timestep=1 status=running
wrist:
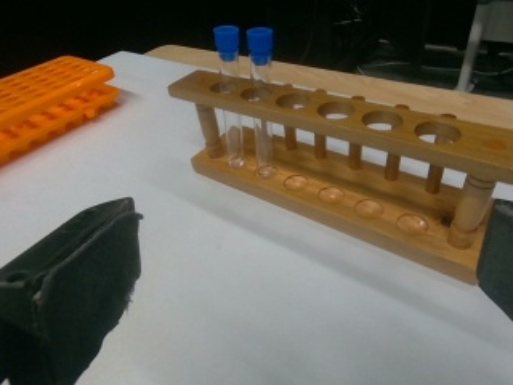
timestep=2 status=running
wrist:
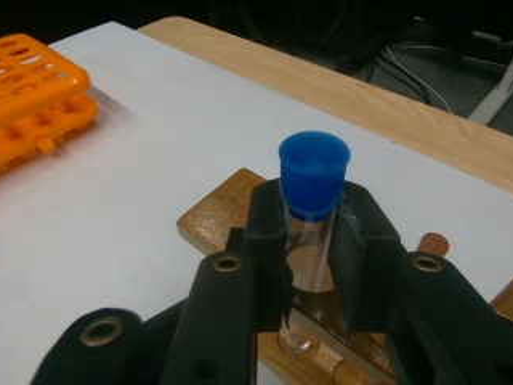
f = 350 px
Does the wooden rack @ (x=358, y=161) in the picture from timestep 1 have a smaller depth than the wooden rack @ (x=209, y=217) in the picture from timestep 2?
Nope.
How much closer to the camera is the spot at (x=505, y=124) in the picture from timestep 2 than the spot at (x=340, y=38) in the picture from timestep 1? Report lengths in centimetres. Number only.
45.3
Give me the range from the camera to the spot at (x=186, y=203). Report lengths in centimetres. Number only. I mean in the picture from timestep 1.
29.8
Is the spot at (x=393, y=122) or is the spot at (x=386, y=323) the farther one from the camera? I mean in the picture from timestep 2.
spot at (x=393, y=122)
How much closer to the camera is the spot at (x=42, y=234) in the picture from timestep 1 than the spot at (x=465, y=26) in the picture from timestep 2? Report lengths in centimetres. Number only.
97.7
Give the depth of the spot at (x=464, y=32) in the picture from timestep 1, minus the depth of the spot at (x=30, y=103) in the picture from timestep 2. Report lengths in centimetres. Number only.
155.6
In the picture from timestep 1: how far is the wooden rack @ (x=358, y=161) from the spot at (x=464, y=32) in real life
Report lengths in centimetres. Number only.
203.1
